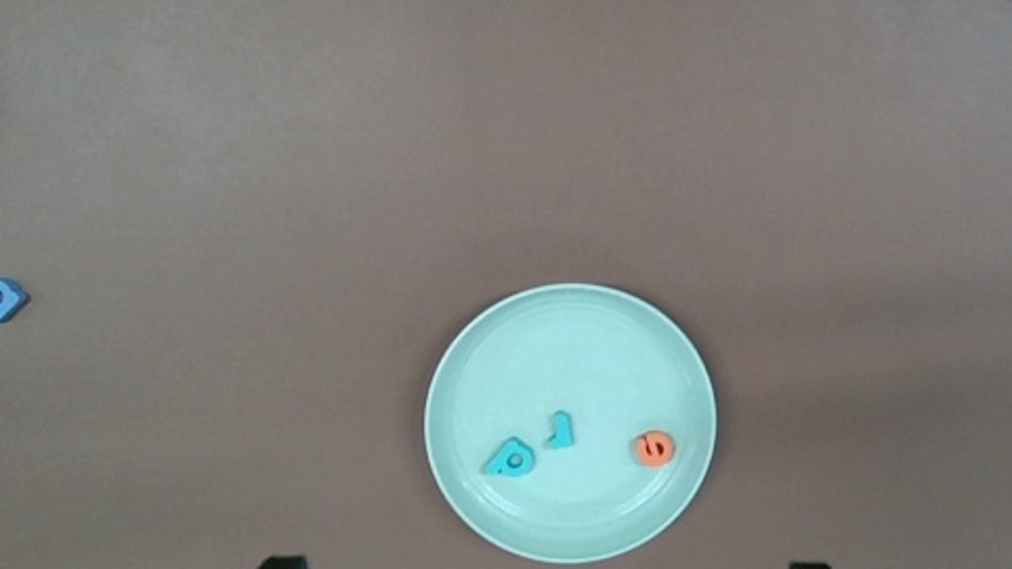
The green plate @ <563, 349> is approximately 199mm in width.
